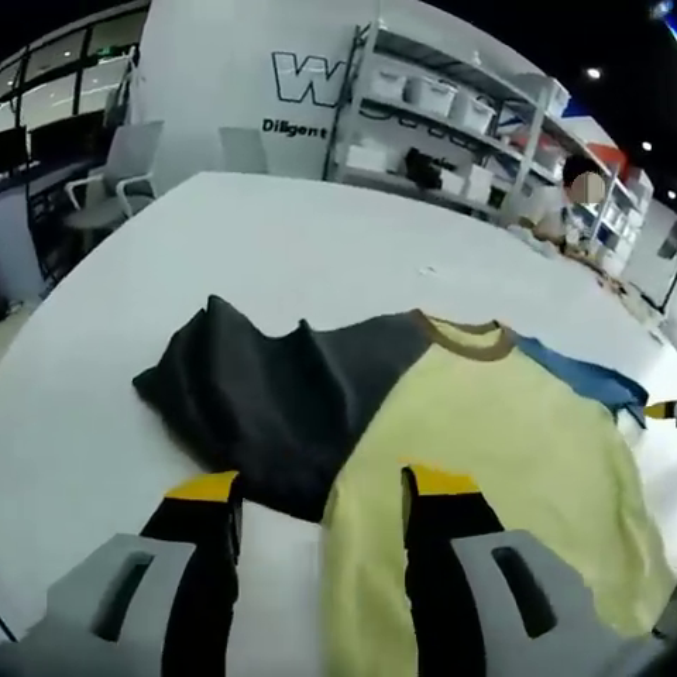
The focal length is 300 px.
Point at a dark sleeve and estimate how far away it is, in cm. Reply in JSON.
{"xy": [274, 409], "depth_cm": 16.6}
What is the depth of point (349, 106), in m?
1.818
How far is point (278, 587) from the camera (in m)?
0.102
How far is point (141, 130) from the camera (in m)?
1.239
